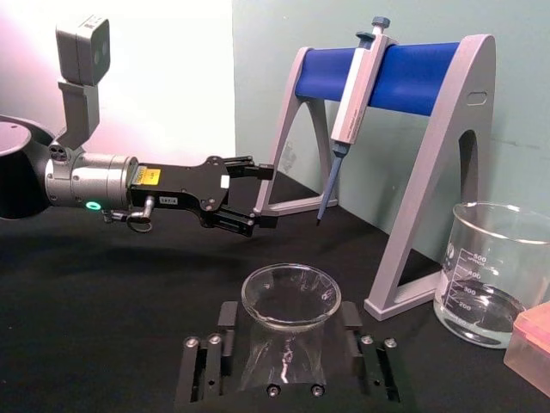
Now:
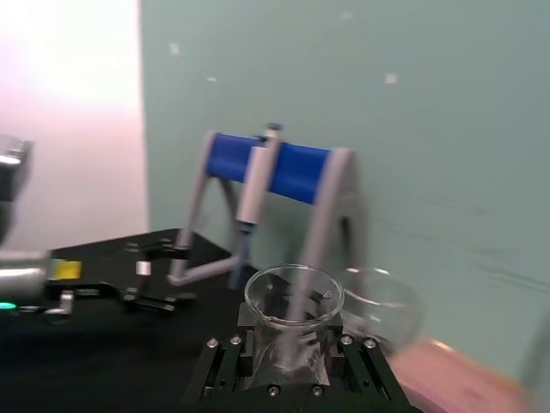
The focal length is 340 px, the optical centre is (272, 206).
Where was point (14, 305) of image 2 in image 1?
[100, 206]
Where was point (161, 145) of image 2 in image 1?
[250, 82]
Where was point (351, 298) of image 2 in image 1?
[471, 231]
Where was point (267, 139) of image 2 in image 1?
[372, 38]
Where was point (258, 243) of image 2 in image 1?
[349, 182]
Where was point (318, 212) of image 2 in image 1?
[435, 123]
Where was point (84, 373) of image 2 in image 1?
[167, 285]
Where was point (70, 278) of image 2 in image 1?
[152, 184]
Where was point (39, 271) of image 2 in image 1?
[121, 173]
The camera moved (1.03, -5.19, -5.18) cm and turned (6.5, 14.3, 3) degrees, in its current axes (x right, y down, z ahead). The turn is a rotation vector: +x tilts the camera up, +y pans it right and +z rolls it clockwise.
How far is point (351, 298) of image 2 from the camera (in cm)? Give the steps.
Same point in image 1: (471, 231)
Lens distortion: small
With the camera's turn undone = (471, 231) rotated by (-6.5, -14.3, -3) degrees = (373, 258)
Parallax in y = 258 - 298 = -40 px
Pixels from centre = 258 - 206 = 52 px
Depth = (focal length * move down - pixels from centre * move ahead) / parallax = (340 * (-5.19) - 52 * (-5.18)) / (-40) = (-1764.6 - (-269.36)) / (-40) = -1495.24 / (-40) = 37.4 cm
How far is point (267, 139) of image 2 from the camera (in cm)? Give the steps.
Same point in image 1: (372, 38)
Lens distortion: small
With the camera's turn undone = (372, 38) rotated by (-6.5, -14.3, -3) degrees = (275, 86)
Parallax in y = 86 - 139 = -53 px
Pixels from centre = 86 - 206 = -120 px
Depth = (focal length * move down - pixels from centre * move ahead) / parallax = (340 * (-5.19) - (-120) * (-5.18)) / (-53) = (-1764.6 - 621.6) / (-53) = -2386.2 / (-53) = 45.0 cm
